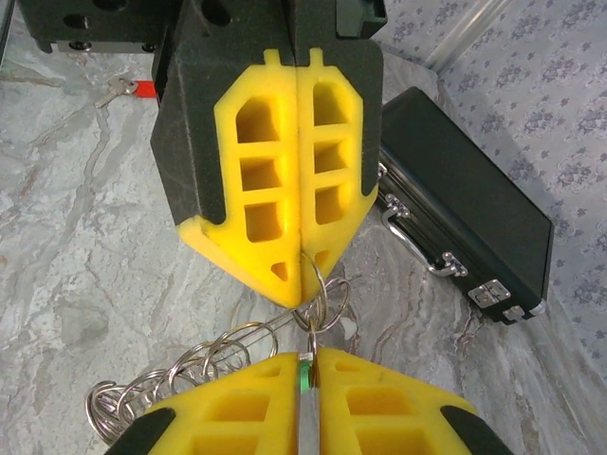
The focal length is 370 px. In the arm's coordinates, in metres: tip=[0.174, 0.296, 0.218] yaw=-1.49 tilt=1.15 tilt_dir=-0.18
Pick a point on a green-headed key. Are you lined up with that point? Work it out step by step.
Green-headed key: at (304, 373)
Where the gripper would land, going straight down: (156, 448)
Error right in the image ≈ -0.005 m, ignoring height (the point only appears right of the landing spot because of the viewpoint)
Error up in the image ≈ -0.004 m
Image right, in the arm's axes = (cos(yaw), sin(yaw)) = (cos(-1.49), sin(-1.49)) = (0.081, -0.997)
Image up, in the arm's axes = (-sin(yaw), cos(yaw)) = (0.997, 0.081)
Move = error right × image right + error up × image up = -0.005 × (0.081, -0.997) + (-0.004) × (0.997, 0.081) = (-0.004, 0.005) m
Goal = tip + move = (0.174, 0.296) + (-0.004, 0.005) = (0.170, 0.301) m
Length of the move = √((-0.004)² + 0.005²) = 0.006 m
Lined up (within 0.02 m)? 0.006 < 0.02, so yes
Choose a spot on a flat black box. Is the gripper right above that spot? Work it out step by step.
Flat black box: at (465, 213)
Where the gripper would land, going straight down: (156, 448)
Error right in the image ≈ 0.275 m
Error up in the image ≈ 0.236 m
Image right, in the arm's axes = (cos(yaw), sin(yaw)) = (cos(-1.49), sin(-1.49)) = (0.081, -0.997)
Image up, in the arm's axes = (-sin(yaw), cos(yaw)) = (0.997, 0.081)
Move = error right × image right + error up × image up = 0.275 × (0.081, -0.997) + 0.236 × (0.997, 0.081) = (0.258, -0.255) m
Goal = tip + move = (0.174, 0.296) + (0.258, -0.255) = (0.432, 0.041) m
Length of the move = √(0.258² + (-0.255)²) = 0.363 m
Lined up (within 0.02 m)? 0.363 ≥ 0.02, so no
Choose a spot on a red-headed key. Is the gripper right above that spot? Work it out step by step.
Red-headed key: at (133, 90)
Where the gripper would land, going straight down: (156, 448)
Error right in the image ≈ -0.093 m
Error up in the image ≈ 0.304 m
Image right, in the arm's axes = (cos(yaw), sin(yaw)) = (cos(-1.49), sin(-1.49)) = (0.081, -0.997)
Image up, in the arm's axes = (-sin(yaw), cos(yaw)) = (0.997, 0.081)
Move = error right × image right + error up × image up = -0.093 × (0.081, -0.997) + 0.304 × (0.997, 0.081) = (0.296, 0.117) m
Goal = tip + move = (0.174, 0.296) + (0.296, 0.117) = (0.470, 0.413) m
Length of the move = √(0.296² + 0.117²) = 0.318 m
Lined up (within 0.02 m)? 0.318 ≥ 0.02, so no
